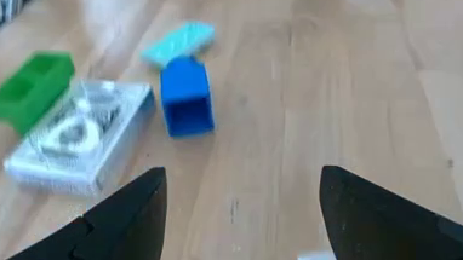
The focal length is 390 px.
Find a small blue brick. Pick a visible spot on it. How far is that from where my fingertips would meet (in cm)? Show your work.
Where the fingertips would meet: at (242, 180), depth ≈ 10.9 cm
Small blue brick: at (184, 88), depth ≈ 25.6 cm
Ahead = object depth − fingertip depth = 25.6 − 10.9 = 14.7 cm
Right of the fingertips ≈ -2.4 cm
Down from the fingertips ≈ -3.5 cm
Total distance = √(ahead² + right² + down²) = √(14.7² + (-2.4)² + (-3.5)²) = 15.3 cm
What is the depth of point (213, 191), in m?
0.228
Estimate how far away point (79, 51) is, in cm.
37.5
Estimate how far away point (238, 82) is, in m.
0.305
